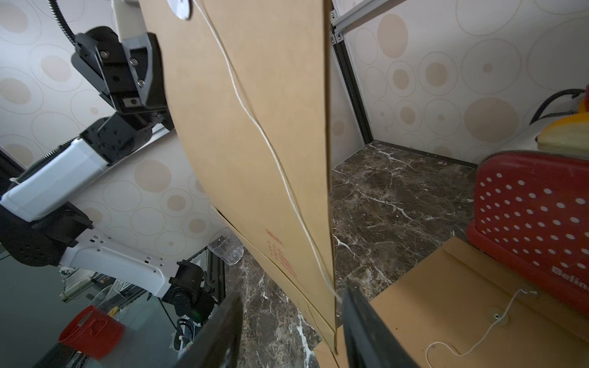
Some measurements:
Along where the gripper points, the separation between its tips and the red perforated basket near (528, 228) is 15.6 cm.
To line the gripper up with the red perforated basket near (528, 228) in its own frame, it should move 30.7 cm to the right and 8.2 cm down.
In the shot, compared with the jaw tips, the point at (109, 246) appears higher.
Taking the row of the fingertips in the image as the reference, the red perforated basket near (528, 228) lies above it.
